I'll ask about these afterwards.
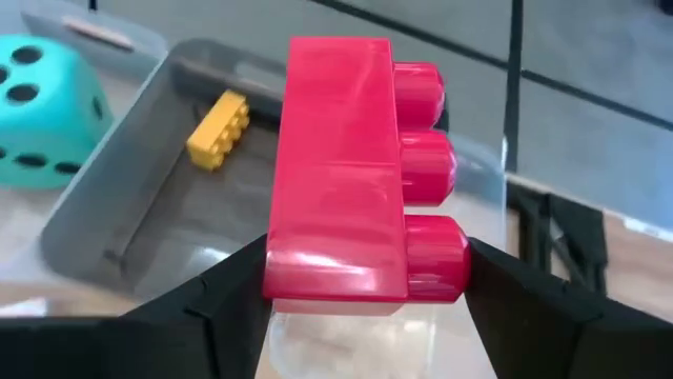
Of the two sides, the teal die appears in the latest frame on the left.
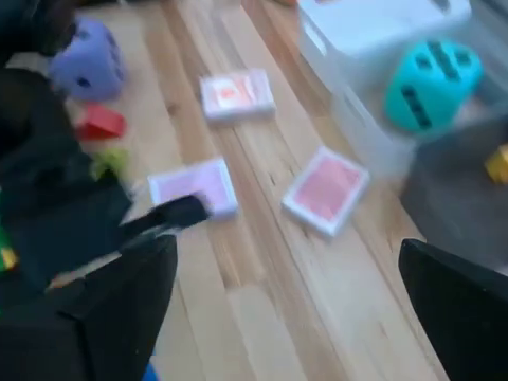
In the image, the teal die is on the right.
